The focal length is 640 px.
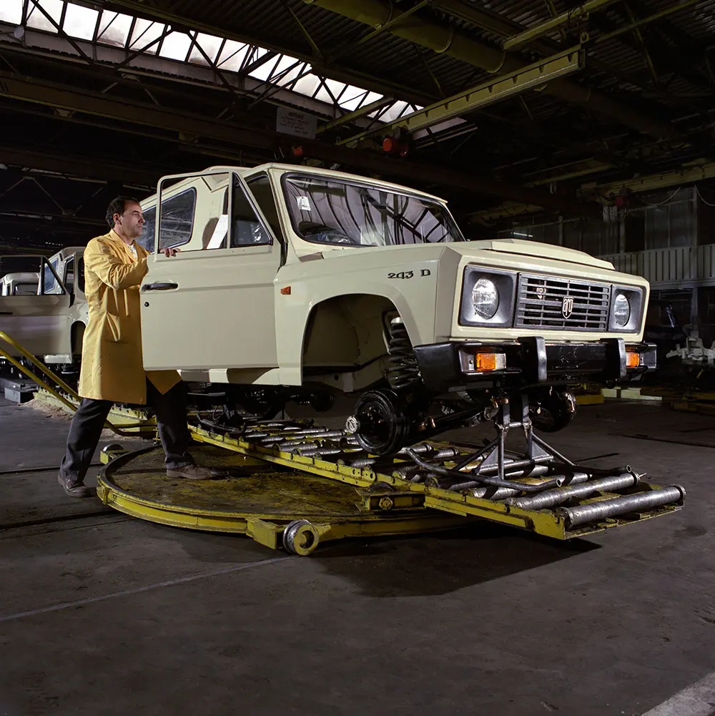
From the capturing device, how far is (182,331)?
4207mm

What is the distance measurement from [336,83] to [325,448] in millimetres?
8067

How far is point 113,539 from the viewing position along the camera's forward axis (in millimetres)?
3477

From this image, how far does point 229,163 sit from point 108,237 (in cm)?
930

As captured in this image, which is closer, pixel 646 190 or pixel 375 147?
pixel 375 147

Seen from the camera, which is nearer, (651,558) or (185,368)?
(651,558)

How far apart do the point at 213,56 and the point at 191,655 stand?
30.5 feet

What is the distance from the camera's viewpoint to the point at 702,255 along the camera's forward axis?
15.7 meters

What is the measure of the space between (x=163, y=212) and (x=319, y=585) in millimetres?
3033

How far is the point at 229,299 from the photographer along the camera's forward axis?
13.4 feet

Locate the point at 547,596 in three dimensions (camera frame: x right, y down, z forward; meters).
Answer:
(0.83, 1.04, 2.79)

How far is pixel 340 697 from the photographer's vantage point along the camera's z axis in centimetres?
194

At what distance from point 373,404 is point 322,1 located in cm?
453

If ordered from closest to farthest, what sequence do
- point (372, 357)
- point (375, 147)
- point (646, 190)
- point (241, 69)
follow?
point (372, 357), point (241, 69), point (375, 147), point (646, 190)

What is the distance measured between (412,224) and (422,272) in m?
1.62

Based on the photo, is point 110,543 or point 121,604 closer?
point 121,604

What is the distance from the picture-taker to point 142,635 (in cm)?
232

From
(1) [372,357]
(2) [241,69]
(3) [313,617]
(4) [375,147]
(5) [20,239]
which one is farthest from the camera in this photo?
(5) [20,239]

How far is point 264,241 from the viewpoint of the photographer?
4051 millimetres

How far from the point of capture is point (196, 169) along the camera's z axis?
14.2m

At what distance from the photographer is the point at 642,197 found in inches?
667

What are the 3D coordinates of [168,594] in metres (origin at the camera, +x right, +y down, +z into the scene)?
(-0.80, 1.00, 2.72)

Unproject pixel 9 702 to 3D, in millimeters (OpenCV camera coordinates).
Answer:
(-1021, 1010, 1876)
